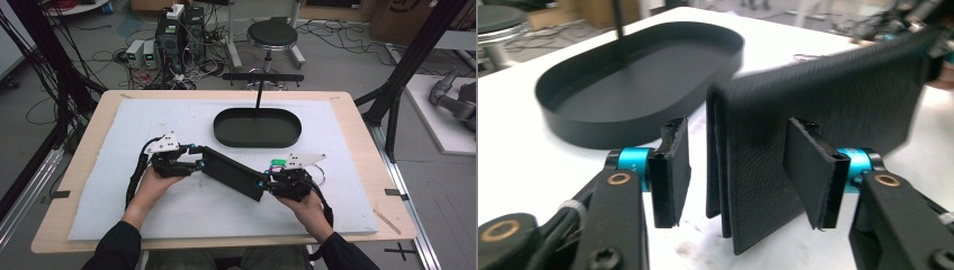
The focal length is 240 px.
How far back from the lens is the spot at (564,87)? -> Looks like 27.0 cm.
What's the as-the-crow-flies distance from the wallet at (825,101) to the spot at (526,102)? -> Roughly 29.6 cm in a straight line.
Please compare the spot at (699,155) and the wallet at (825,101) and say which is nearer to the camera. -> Pretty sure it's the wallet at (825,101).
